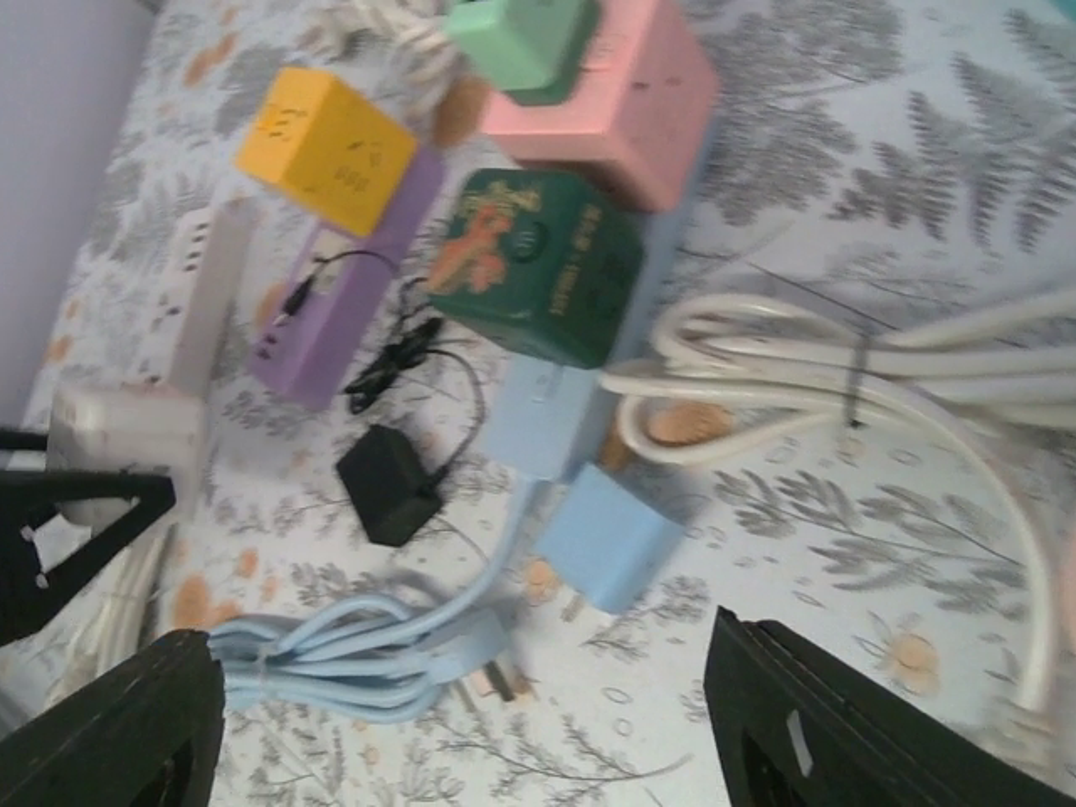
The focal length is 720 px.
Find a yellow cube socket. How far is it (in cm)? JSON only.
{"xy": [325, 150], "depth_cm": 34.7}
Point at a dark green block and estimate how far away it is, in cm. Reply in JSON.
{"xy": [537, 268], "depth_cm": 24.0}
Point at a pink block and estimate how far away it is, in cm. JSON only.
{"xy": [621, 135], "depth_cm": 24.4}
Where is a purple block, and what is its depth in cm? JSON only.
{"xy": [305, 348], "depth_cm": 39.6}
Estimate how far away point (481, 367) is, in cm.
35.7
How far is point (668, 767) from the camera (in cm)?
25.6
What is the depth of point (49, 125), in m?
0.72
